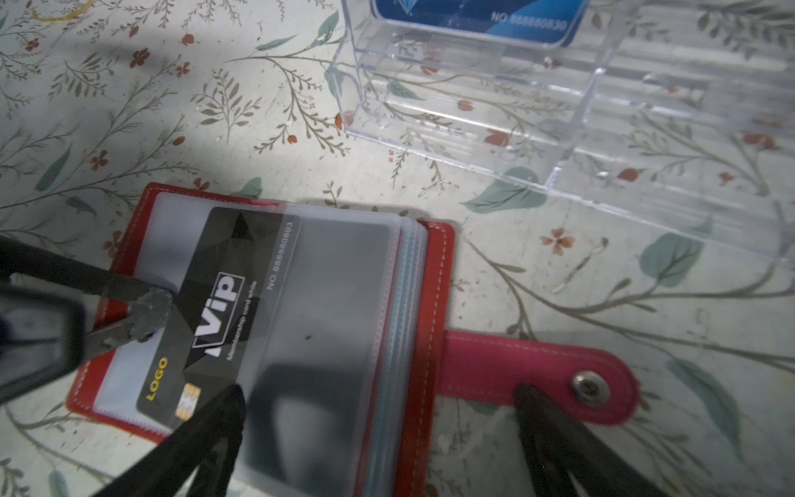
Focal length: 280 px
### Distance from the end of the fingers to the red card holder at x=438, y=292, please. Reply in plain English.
About 41 millimeters.

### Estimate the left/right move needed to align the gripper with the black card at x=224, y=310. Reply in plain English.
65 millimeters to the left.

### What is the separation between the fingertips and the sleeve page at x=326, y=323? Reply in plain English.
33 millimeters in a straight line.

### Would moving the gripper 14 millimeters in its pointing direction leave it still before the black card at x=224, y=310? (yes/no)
Yes

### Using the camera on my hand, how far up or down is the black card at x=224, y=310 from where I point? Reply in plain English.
16 millimeters up in the tool frame.

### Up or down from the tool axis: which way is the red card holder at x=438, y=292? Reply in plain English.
Move up.

